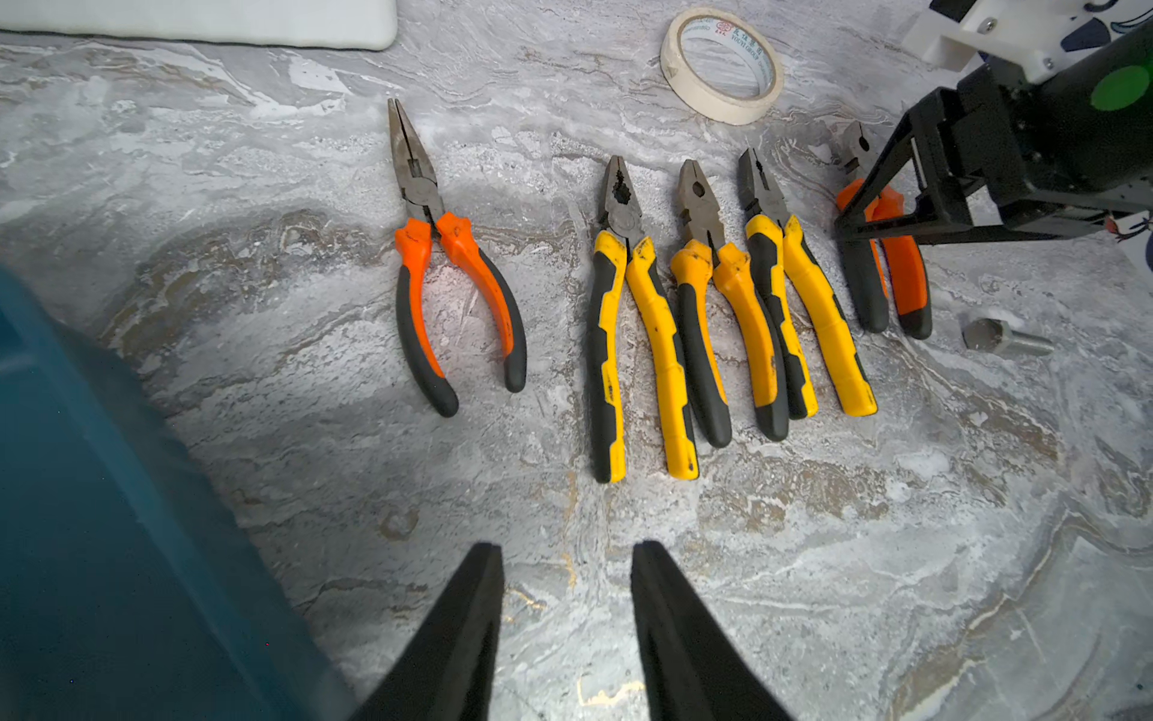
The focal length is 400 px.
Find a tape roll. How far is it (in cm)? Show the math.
Location: (710, 23)
Edges: (668, 30), (772, 103)
Apparent span = √((772 − 668)² + (103 − 30)²) = 127 px
Physical span ≈ 9.2 cm
Distance = focal length × physical span / apparent span = 400 × 9.2 / 127 = 29.0 cm
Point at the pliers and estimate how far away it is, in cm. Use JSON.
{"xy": [410, 158], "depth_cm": 20.9}
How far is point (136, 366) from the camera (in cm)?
16.5
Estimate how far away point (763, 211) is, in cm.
25.8
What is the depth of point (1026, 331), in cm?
29.8
